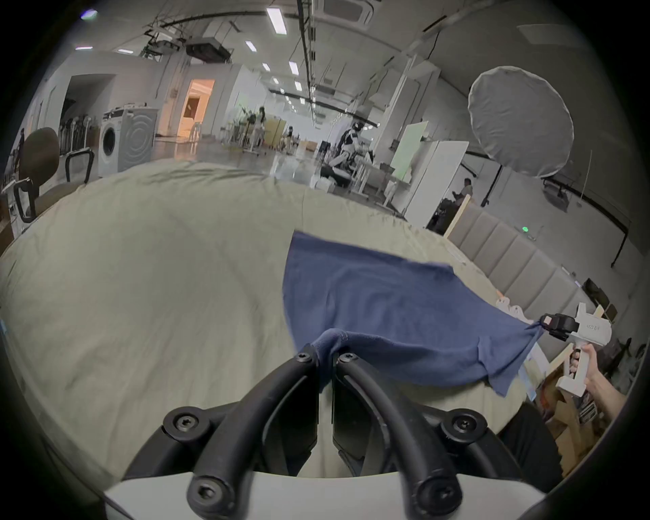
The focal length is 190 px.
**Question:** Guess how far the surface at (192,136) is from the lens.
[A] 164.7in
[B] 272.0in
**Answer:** [A]

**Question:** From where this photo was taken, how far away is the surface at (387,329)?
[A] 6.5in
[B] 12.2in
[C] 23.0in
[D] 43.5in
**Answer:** [B]

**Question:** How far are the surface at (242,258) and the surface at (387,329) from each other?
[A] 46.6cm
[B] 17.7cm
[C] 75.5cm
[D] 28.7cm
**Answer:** [D]

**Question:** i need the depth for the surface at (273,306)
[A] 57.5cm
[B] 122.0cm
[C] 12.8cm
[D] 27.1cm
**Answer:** [D]

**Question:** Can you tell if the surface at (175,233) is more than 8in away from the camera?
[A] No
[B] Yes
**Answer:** [B]

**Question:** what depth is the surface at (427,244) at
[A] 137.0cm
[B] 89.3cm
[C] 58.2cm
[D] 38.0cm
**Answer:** [B]

